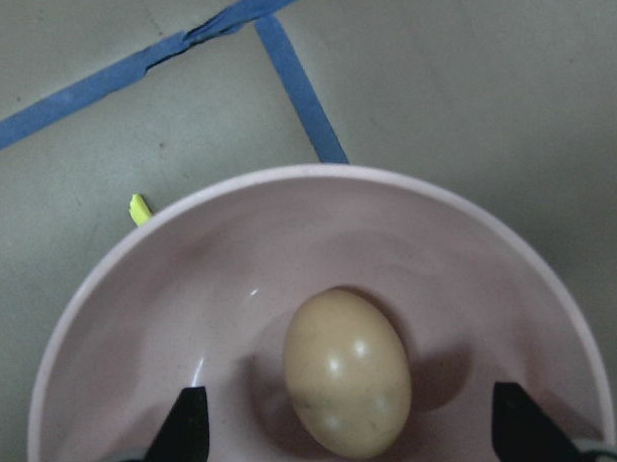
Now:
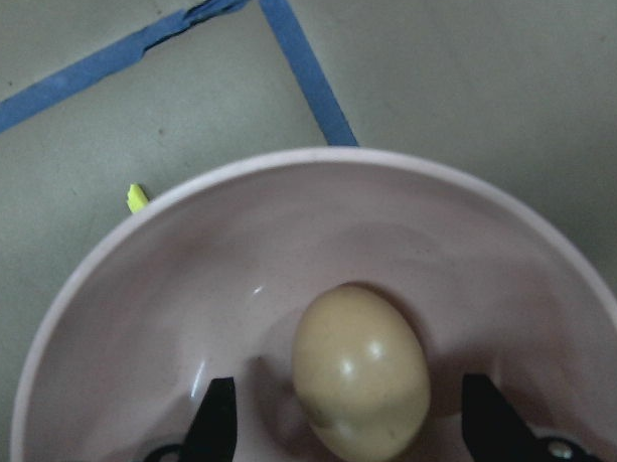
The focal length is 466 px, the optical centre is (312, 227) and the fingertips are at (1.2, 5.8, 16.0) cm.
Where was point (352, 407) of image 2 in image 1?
[337, 402]
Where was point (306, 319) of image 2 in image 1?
[296, 320]
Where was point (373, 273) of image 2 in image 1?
[360, 277]
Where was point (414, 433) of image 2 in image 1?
[397, 426]
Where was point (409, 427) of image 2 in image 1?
[391, 419]
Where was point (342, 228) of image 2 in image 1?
[331, 235]
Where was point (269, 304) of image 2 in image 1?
[263, 306]
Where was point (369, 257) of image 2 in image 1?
[356, 261]
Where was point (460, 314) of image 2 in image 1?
[440, 315]
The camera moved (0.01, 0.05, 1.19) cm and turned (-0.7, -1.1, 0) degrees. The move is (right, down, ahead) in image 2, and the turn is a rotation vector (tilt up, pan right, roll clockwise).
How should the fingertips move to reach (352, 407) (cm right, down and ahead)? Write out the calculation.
In image 1: (337, 402)
Lens distortion: small, but the parallax is too slight for a reliable depth
Depth by eye ≈ 14.3 cm
Right of the camera = (x − centre x) × depth ÷ focal length = (352 − 312) × 14.3 ÷ 466 = 1.2 cm
Down from the camera = (y − centre y) × depth ÷ focal length = (407 − 227) × 14.3 ÷ 466 = 5.5 cm
From the fingertips = (right, down, depth) − fingertips = (1.2, 5.5, 14.3) − (1.2, 5.8, 16.0) = (0.0, -0.3, -1.7) cm
Is that point where the fingertips would close? yes
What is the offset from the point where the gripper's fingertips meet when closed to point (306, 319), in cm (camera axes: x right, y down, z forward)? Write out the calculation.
In image 1: (296, 320)
Lens distortion: small
With the camera's turn undone = (296, 320) rotated by (0.7, 1.1, 0) degrees = (305, 314)
Shift in y = 314 − 319 = -5 px, too small to triangulate
Depth by eye ≈ 15.6 cm
Right of the camera = (x − centre x) × depth ÷ focal length = (306 − 312) × 15.6 ÷ 466 = -0.2 cm
Down from the camera = (y − centre y) × depth ÷ focal length = (319 − 227) × 15.6 ÷ 466 = 3.1 cm
From the fingertips = (right, down, depth) − fingertips = (-0.2, 3.1, 15.6) − (1.2, 5.8, 16.0) = (-1.4, -2.7, -0.4) cm
Is that point where the fingertips would close? no
